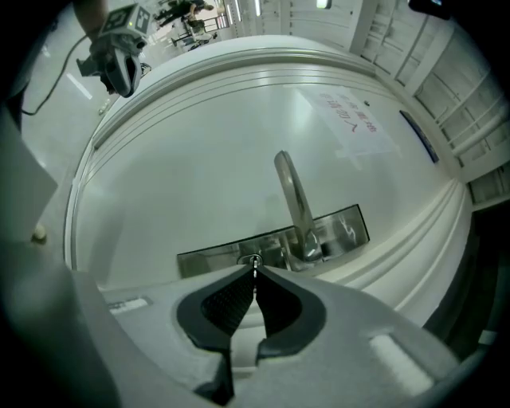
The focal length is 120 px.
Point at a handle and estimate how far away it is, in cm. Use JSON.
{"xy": [293, 200], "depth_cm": 13.0}
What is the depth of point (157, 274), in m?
0.171
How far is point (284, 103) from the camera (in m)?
0.261
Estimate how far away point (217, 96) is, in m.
0.301
